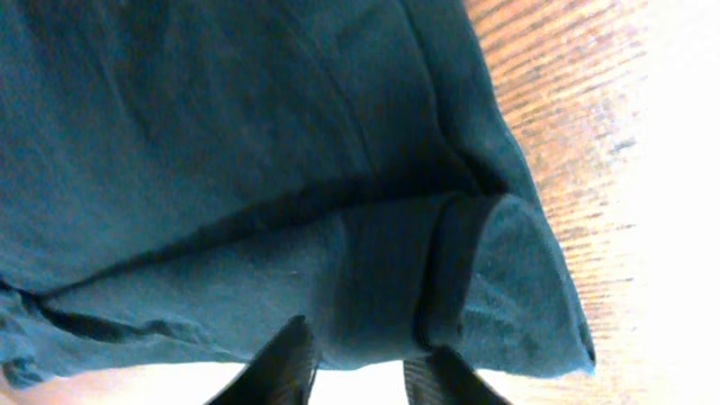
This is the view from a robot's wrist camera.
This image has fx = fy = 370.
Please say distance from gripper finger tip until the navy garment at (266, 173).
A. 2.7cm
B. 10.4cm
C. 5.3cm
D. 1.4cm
C
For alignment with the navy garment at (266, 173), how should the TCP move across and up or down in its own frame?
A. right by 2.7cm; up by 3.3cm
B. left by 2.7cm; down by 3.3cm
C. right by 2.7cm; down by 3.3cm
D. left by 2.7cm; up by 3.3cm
D
